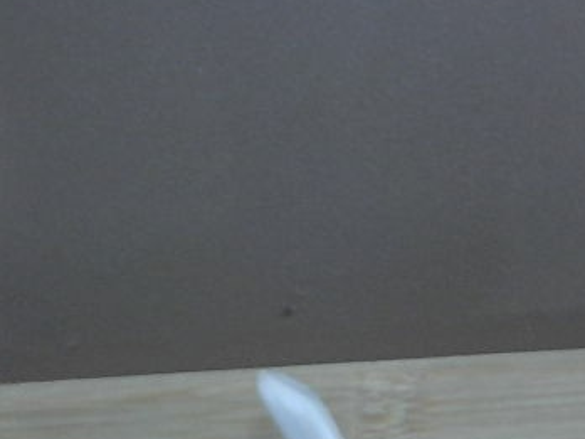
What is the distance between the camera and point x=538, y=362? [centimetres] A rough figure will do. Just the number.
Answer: 17
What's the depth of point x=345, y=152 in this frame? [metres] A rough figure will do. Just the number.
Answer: 0.18
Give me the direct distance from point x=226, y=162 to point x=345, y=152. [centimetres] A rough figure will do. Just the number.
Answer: 3
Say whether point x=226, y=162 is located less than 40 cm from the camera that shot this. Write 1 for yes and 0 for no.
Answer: 1
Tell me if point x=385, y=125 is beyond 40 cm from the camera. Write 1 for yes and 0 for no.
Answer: 0
